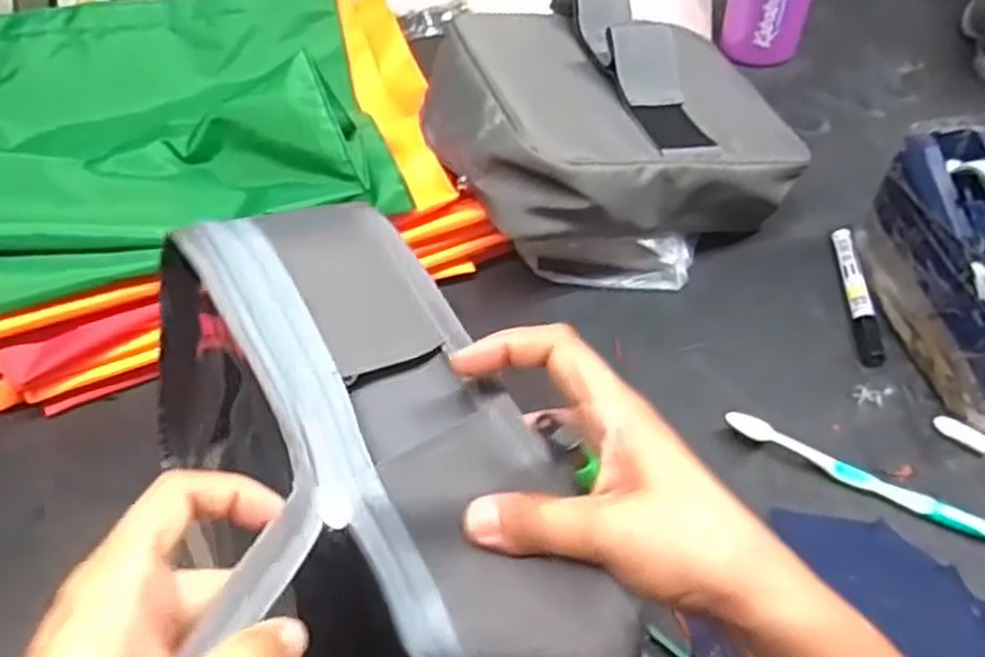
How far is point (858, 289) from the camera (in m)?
0.605
